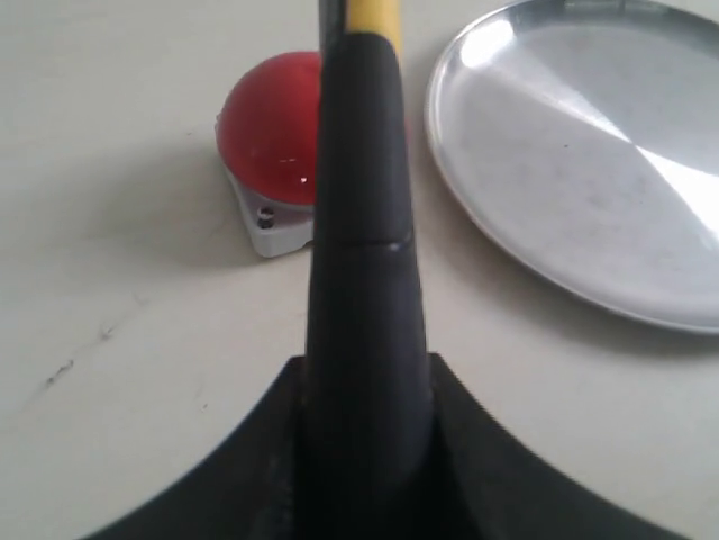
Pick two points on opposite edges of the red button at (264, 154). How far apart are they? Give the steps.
Actual size ≈ 9.8 cm
Edge pixels: (259, 254), (270, 59)
Apparent size = √((270 - 259)² + (254 - 59)²) = 195 px
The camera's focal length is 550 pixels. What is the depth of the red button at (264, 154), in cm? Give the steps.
Distance = focal length · actual size / apparent size = 550 · 9.8 / 195 = 27.6 cm
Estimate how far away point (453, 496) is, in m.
0.067
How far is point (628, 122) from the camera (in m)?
0.355
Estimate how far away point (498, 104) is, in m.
0.358
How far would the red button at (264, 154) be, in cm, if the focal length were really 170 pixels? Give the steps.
Distance = focal length · actual size / apparent size = 170 · 9.8 / 195 = 8.5 cm
